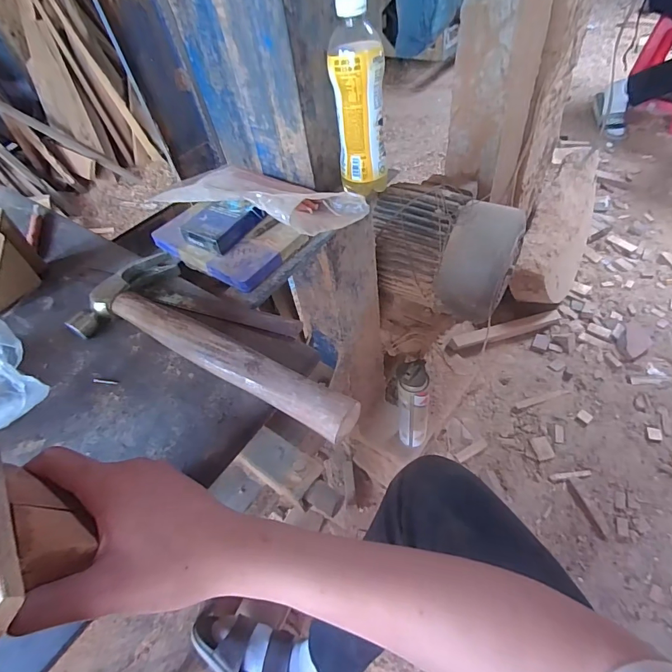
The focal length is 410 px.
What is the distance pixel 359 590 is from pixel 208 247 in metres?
0.37

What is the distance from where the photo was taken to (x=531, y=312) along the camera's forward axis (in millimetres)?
1378

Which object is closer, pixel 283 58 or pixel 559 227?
pixel 283 58

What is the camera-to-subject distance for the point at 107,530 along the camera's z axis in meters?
0.23

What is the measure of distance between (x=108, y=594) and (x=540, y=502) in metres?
1.05

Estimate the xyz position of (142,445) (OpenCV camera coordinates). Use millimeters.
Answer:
(-162, 92, 342)

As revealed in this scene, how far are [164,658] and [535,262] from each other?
1.29 metres

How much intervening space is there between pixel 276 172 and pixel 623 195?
1.86 metres

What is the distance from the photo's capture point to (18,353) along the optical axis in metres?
0.41

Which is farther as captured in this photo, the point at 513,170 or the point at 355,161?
the point at 513,170

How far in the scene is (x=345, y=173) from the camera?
526 mm

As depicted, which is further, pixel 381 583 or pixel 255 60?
pixel 255 60

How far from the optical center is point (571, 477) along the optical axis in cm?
103.6

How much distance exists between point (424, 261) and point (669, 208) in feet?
5.19

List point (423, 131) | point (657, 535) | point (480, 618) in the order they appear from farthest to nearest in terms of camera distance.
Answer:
point (423, 131) → point (657, 535) → point (480, 618)

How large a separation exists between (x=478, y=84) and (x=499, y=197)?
26.5cm

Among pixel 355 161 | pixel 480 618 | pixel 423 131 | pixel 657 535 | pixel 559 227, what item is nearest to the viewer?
pixel 480 618

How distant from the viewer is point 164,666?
0.72 m

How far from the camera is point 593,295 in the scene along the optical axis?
140.4 centimetres

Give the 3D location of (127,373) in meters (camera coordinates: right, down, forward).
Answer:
(-0.202, 0.036, 0.394)

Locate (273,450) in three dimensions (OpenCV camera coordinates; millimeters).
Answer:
(-107, 197, 701)

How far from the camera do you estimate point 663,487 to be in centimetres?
100.5

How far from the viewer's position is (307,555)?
0.836 feet
